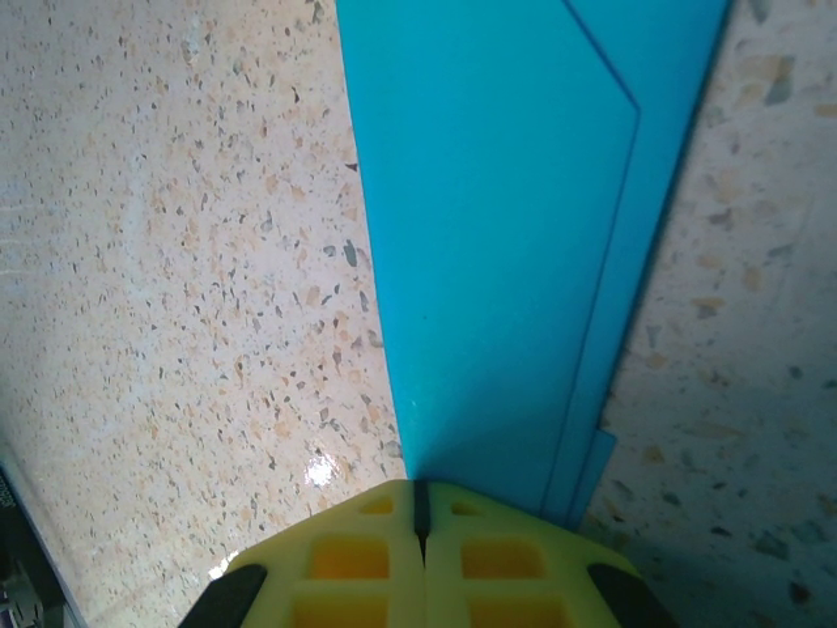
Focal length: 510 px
Input: Compute the x-y correction (end-effector frame, no approach) needed to point the gripper at the folded teal paper plane at column 510, row 236.
Output: 0.4 inches to the right, 2.0 inches up
